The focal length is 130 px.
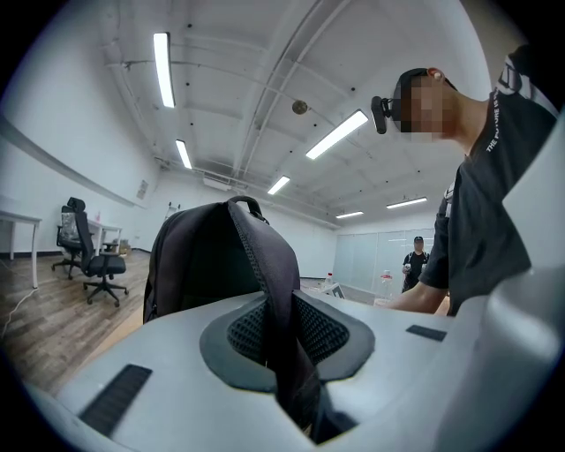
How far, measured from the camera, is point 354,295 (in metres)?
4.193

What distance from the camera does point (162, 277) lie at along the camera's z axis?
0.512 feet

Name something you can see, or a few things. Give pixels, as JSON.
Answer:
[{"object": "strap", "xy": [274, 291]}]

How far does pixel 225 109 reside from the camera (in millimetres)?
2055

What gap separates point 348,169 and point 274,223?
3.267 metres

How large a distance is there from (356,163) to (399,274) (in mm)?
3954

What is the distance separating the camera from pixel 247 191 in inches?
182.37

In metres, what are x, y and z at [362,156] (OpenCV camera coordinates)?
(2.086, -1.833, 3.004)

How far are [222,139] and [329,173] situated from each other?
129.11 inches

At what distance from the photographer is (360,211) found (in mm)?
4596

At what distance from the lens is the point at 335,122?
2.153m

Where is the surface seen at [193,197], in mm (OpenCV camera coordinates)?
(-3172, -1012, 4163)

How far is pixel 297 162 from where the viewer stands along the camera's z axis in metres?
3.761

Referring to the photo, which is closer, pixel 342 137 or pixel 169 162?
pixel 342 137

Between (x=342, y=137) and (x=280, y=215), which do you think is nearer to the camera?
(x=342, y=137)

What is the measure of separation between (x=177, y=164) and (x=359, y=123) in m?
5.171

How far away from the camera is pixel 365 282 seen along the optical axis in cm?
459.4
